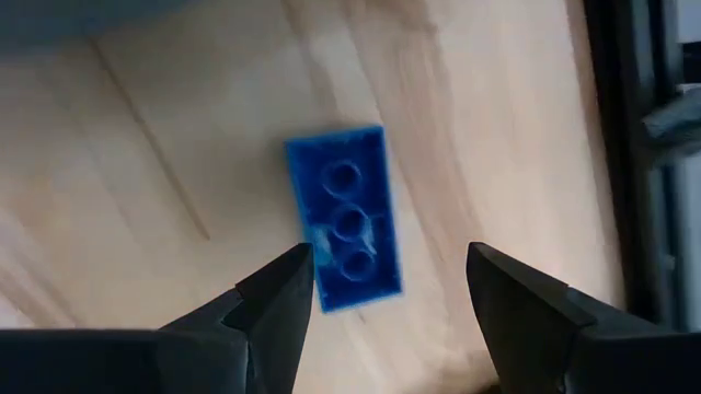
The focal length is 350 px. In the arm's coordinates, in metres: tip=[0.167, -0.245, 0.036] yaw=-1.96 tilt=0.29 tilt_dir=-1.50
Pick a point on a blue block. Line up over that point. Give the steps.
Blue block: at (349, 232)
Spot straight below the gripper: (370, 237)
Error right in the image ≈ -0.007 m
Error up in the image ≈ 0.002 m
Image right, in the arm's axes = (cos(yaw), sin(yaw)) = (cos(-1.96), sin(-1.96)) = (-0.379, -0.925)
Image up, in the arm's axes = (-sin(yaw), cos(yaw)) = (0.925, -0.379)
Move = error right · image right + error up · image up = -0.007 · (-0.379, -0.925) + 0.002 · (0.925, -0.379) = (0.005, 0.006) m
Target = tip + move = (0.167, -0.245) + (0.005, 0.006) = (0.172, -0.239) m
Length of the move = √(0.005² + 0.006²) = 0.008 m
Already lined up (within 0.02 m)? 0.008 < 0.02, so yes
